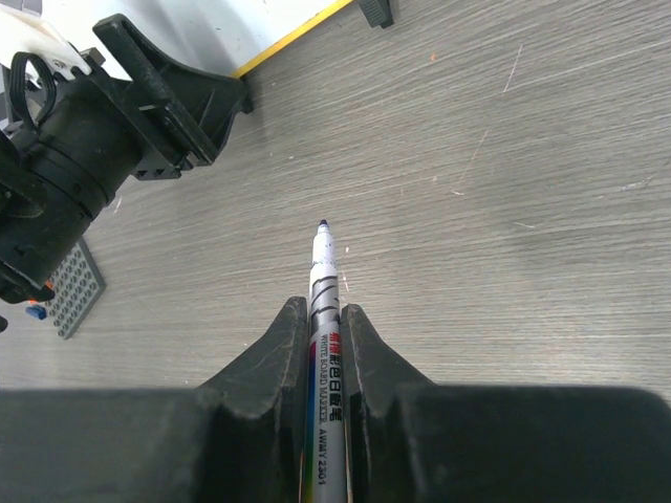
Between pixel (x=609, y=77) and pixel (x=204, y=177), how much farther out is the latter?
18.4cm
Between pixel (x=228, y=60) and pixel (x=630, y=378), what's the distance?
35.8cm
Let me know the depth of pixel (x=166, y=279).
47.9cm
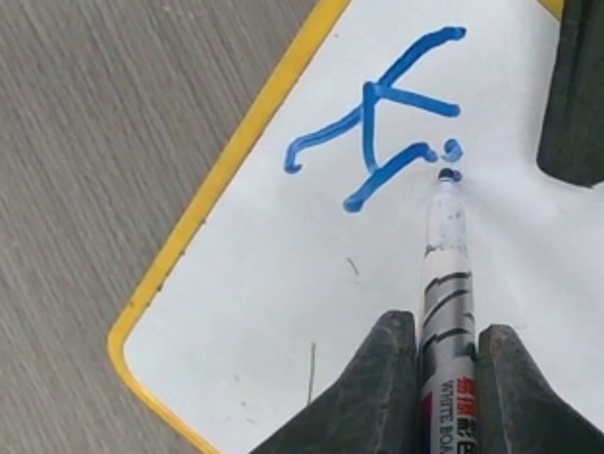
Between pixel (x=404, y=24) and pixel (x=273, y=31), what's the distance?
16.7cm
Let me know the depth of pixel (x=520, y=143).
17.7cm
